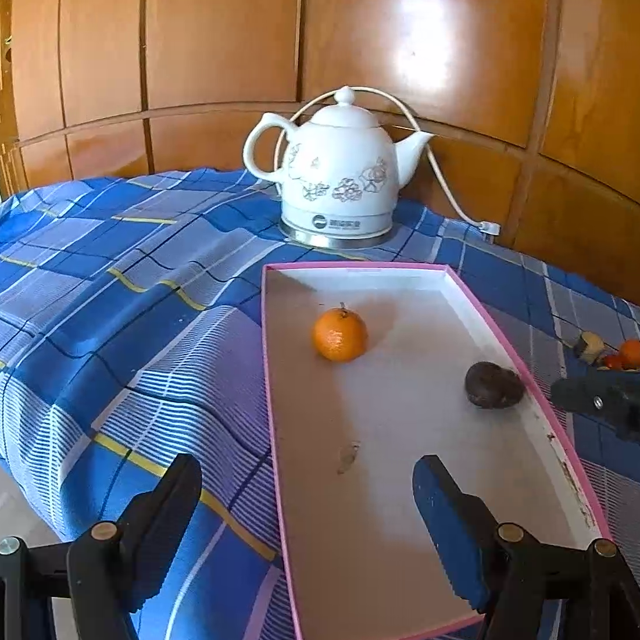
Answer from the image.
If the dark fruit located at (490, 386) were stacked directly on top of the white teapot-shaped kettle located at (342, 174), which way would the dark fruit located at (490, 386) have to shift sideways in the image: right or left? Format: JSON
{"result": "left"}
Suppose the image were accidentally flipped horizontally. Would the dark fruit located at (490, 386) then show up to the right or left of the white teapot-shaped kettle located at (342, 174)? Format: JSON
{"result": "left"}
